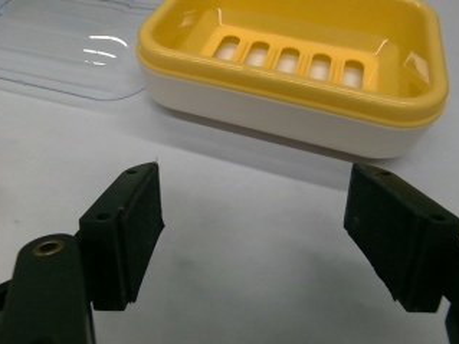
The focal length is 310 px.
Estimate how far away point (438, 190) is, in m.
0.14
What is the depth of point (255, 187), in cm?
13.4
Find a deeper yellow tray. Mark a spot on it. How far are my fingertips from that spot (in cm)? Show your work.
Where the fingertips would meet: pixel (251, 196), depth ≈ 11.2 cm
Deeper yellow tray: pixel (340, 58), depth ≈ 17.0 cm
Ahead = object depth − fingertip depth = 17.0 − 11.2 = 5.8 cm
Right of the fingertips ≈ 5.4 cm
Down from the fingertips ≈ -7.1 cm
Total distance = √(ahead² + right² + down²) = √(5.8² + 5.4² + (-7.1)²) = 10.6 cm
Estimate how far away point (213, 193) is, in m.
0.13
